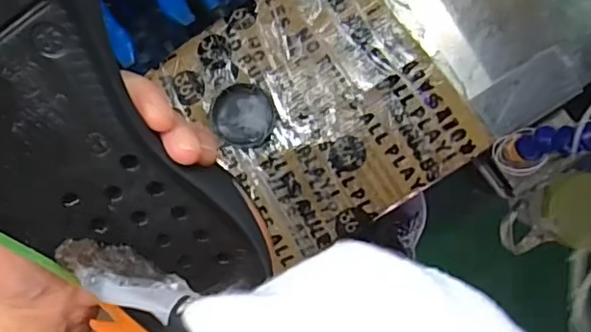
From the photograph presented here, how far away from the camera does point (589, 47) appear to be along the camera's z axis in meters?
0.545

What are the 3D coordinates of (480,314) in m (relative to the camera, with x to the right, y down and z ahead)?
(0.059, 0.048, 0.195)

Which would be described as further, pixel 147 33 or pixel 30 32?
pixel 147 33

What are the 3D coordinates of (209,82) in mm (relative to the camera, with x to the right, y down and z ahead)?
(-84, -81, 542)

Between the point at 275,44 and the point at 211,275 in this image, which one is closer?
the point at 211,275

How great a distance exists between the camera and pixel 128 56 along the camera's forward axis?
584 mm

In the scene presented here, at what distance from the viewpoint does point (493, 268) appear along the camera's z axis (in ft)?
3.802

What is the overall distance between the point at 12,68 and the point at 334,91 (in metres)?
0.384

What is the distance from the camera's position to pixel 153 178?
0.733 feet

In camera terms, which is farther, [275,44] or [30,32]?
[275,44]

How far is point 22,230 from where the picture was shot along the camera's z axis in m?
0.214

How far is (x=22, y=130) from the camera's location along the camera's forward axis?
7.84 inches

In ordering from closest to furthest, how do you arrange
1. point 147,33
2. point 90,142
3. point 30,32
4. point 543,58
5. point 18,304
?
1. point 30,32
2. point 90,142
3. point 18,304
4. point 543,58
5. point 147,33

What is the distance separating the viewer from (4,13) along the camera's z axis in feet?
0.575

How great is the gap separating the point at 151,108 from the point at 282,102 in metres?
0.346

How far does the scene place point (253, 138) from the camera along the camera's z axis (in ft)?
1.775

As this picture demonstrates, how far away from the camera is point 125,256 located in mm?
234

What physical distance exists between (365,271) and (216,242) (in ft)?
0.258

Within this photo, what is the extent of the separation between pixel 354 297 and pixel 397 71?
0.377 meters

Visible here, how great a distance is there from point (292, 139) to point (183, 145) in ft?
1.120

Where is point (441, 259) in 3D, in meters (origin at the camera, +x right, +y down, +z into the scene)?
(0.299, 0.194, 1.237)

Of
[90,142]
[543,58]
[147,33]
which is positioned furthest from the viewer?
[147,33]

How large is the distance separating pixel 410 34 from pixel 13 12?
424mm
